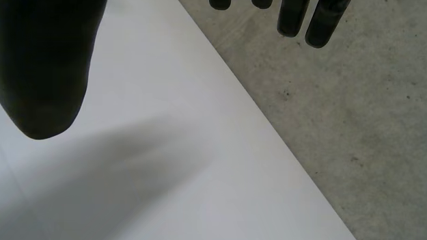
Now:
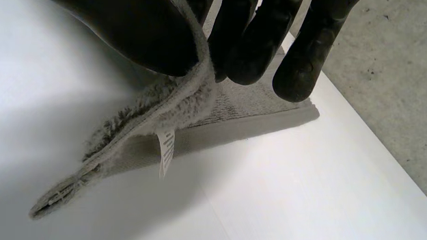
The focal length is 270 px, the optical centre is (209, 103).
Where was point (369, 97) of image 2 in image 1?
[285, 116]
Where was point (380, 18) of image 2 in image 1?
[294, 44]
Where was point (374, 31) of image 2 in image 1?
[289, 56]
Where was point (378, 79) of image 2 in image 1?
[292, 100]
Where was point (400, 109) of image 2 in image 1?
[309, 128]
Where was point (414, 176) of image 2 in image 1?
[321, 187]
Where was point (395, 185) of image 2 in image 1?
[300, 200]
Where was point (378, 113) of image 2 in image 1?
[293, 130]
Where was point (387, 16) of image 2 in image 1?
[299, 43]
